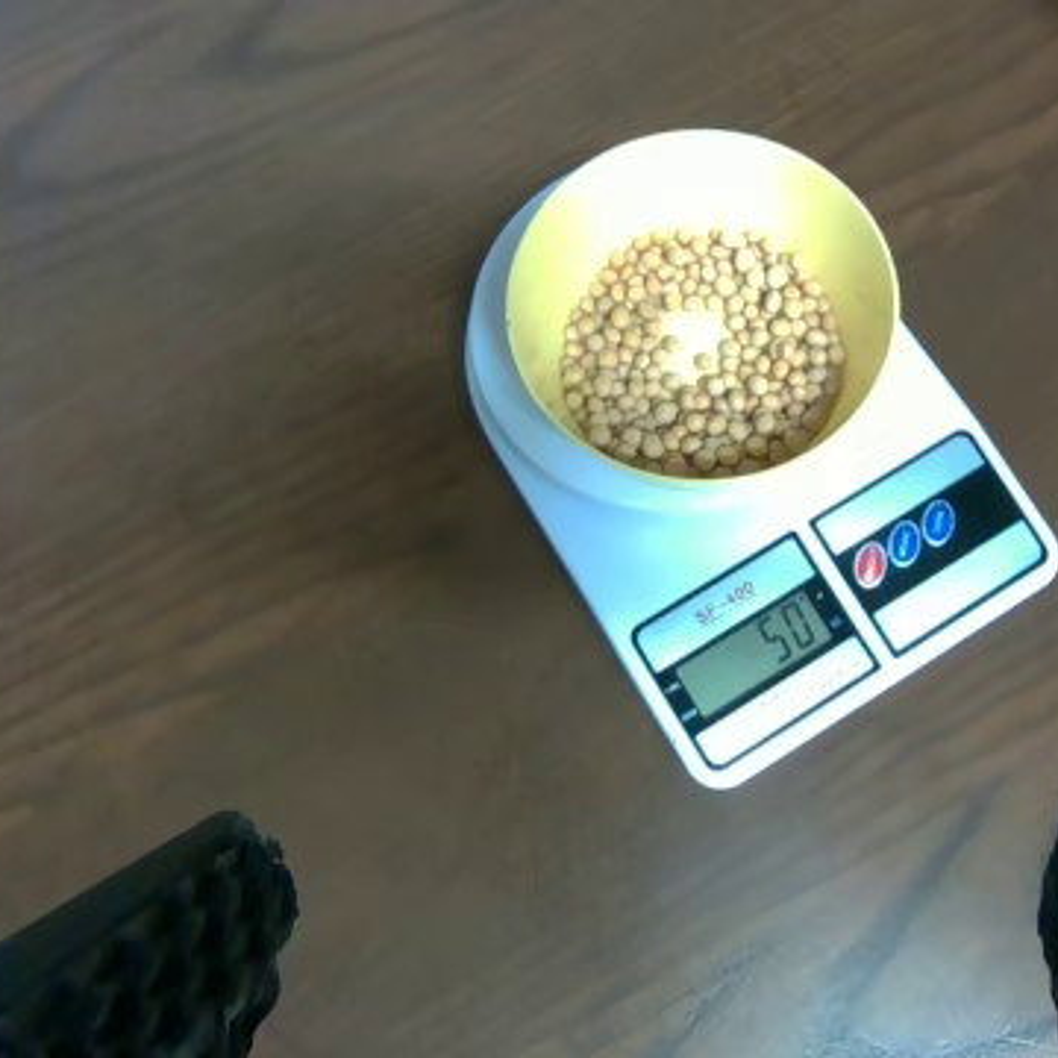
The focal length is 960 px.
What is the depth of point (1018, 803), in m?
0.324
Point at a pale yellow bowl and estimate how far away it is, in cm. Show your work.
Position in the image: (697, 177)
Edges: (533, 223), (869, 391)
Apparent span = √((869 - 533)² + (391 - 223)²) = 376 px
Real span ≈ 11.8 cm
Distance from the camera = focal length · real span / apparent span = 960 · 11.8 / 376 = 30.1 cm
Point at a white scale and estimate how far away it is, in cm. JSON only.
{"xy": [774, 601], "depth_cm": 32.6}
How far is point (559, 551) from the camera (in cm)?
33.0
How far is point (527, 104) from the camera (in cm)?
40.9
